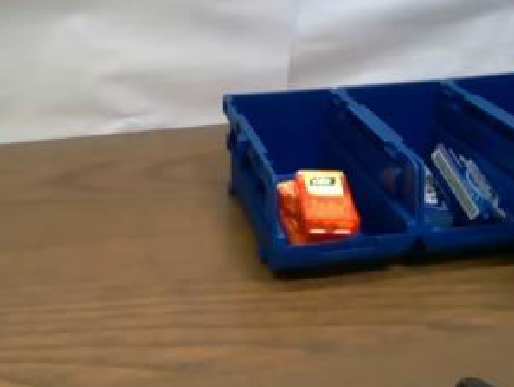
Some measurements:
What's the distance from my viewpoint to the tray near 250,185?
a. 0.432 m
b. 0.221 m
a.

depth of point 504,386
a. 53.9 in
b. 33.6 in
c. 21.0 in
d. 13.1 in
d.

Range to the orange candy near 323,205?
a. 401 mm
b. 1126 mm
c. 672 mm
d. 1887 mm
a.

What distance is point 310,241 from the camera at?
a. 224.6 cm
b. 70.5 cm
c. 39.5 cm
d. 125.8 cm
c.

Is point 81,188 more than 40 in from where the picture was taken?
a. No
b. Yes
a.

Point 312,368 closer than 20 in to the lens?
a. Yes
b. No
a.

